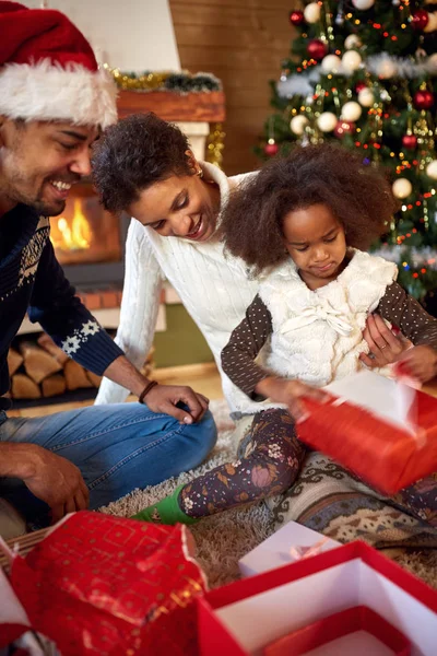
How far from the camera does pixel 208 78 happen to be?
282cm

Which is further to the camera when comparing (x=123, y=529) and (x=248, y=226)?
(x=248, y=226)

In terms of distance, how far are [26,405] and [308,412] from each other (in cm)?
195

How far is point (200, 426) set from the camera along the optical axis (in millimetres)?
1671

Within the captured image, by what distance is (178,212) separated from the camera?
1423 mm

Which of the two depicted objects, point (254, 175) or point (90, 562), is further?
point (254, 175)

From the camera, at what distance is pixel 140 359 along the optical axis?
1.88 m

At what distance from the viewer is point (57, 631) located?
0.81 meters

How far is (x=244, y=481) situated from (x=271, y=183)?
26.0 inches

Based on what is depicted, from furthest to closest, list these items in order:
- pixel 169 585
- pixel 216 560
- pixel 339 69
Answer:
pixel 339 69 > pixel 216 560 > pixel 169 585

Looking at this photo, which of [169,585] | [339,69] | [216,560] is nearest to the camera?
[169,585]

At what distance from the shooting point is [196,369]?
10.2 feet

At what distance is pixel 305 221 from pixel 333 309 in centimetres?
21

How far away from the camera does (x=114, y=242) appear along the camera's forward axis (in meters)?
3.08

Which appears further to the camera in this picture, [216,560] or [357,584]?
[216,560]

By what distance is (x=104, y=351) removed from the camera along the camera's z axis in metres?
1.63

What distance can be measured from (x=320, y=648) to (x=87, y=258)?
2.46 meters

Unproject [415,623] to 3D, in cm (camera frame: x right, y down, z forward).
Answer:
(25, 38, 79)

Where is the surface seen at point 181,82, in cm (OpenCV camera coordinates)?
(-16, -109, 276)

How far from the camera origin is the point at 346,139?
2.63 m

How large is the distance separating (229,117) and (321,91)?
95 cm

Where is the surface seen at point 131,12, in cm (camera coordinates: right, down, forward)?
(-40, -146, 289)

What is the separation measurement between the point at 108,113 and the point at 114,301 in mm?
1686
